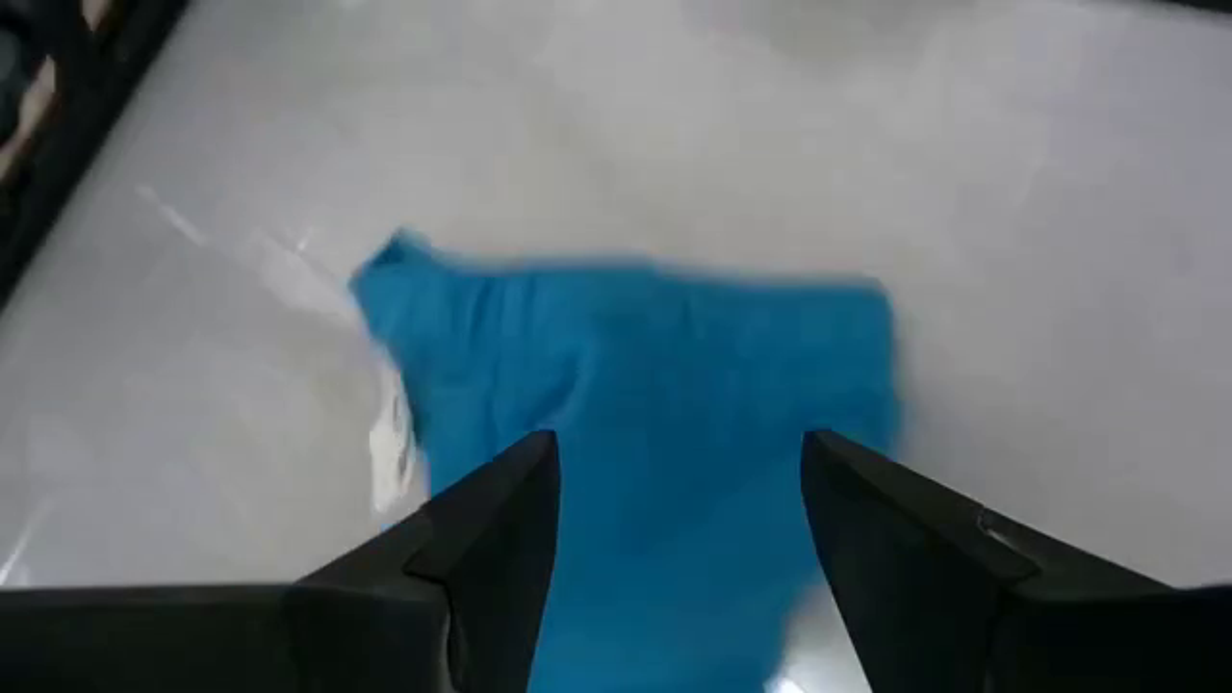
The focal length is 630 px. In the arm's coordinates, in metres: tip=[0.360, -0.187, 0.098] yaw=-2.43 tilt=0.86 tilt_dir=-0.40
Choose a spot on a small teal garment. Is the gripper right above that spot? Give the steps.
Small teal garment: at (678, 368)
Spot straight below the gripper: (804, 526)
Gap right in the picture ≈ -0.033 m
Gap up in the picture ≈ 0.052 m
Picture right, in the arm's axes = (cos(yaw), sin(yaw)) = (cos(-2.43), sin(-2.43)) = (-0.757, -0.653)
Picture up, in the arm's axes = (-sin(yaw), cos(yaw)) = (0.653, -0.757)
Move = gap right × picture right + gap up × picture up = -0.033 × (-0.757, -0.653) + 0.052 × (0.653, -0.757) = (0.059, -0.018) m
New position = tip + move = (0.360, -0.187) + (0.059, -0.018) = (0.419, -0.205) m
Distance to move = √(0.059² + (-0.018)²) = 0.062 m
Lined up (within 0.02 m)? 0.062 ≥ 0.02, so no
